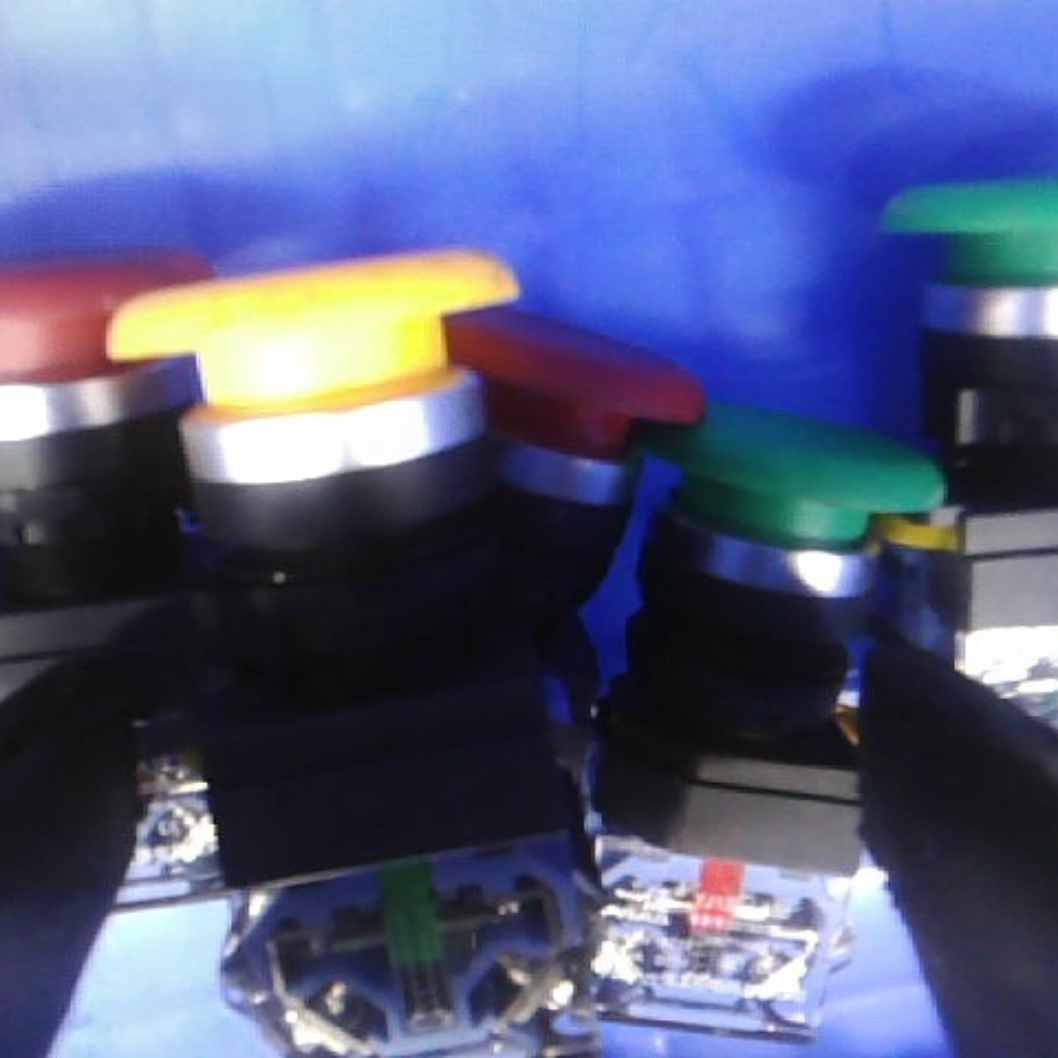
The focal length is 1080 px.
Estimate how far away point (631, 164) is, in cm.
14.9
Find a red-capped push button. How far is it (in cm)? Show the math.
Position in the image: (27, 320)
Edge pixels: (29, 260), (42, 381)
Size in pixels = √((42 − 29)² + (381 − 260)²) = 122 px
True size ≈ 1.3 cm
Distance from the camera = focal length × true size ÷ size in pixels = 1080 × 1.3 ÷ 122 = 11.5 cm
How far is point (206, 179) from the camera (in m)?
0.146
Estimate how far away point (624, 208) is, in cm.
15.1
